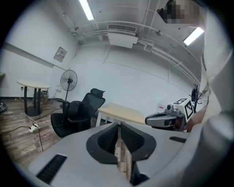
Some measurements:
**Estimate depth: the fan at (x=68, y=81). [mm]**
1625 millimetres.

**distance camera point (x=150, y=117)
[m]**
0.158 metres.

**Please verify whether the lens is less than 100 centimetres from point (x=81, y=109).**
Yes.

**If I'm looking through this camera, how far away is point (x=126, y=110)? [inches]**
52.0 inches.

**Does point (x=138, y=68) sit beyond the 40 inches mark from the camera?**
Yes.

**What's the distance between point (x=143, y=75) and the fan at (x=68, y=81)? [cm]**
268.4 centimetres.

